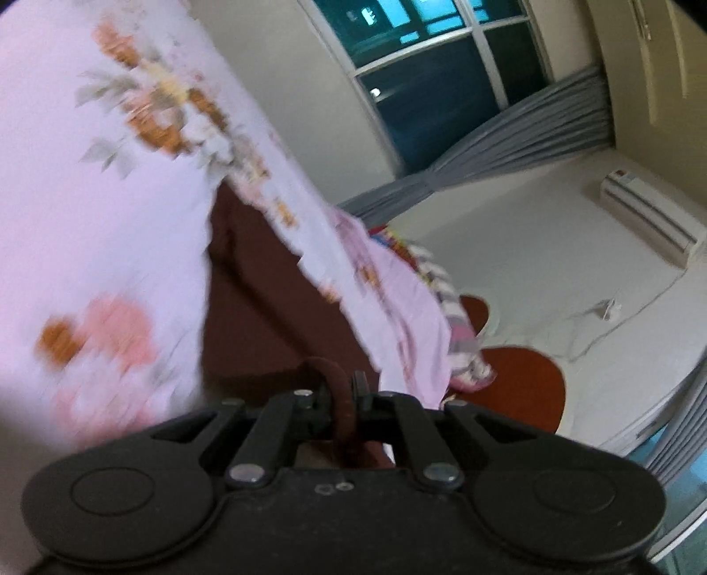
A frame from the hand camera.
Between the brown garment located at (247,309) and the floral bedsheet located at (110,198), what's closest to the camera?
floral bedsheet
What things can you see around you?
Brown cloth, floral sheet, pink cloth, striped fabric, window, grey curtains, air conditioner
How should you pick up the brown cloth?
Pinch a fold gently and lift slowly.
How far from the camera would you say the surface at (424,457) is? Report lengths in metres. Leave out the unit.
0.06
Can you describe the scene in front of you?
I'm looking at a tilted view of a bedroom, with my black gripper at the bottom of the image over a brown cloth on a floral sheet. Beyond it are a pink cloth and some striped fabric near the head of the bed. In the background there is a window with a grey curtain and a white air conditioner on a pale wall.
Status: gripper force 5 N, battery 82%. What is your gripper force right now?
5 N
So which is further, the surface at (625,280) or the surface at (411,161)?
surface at (411,161)
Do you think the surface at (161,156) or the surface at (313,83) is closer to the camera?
surface at (161,156)
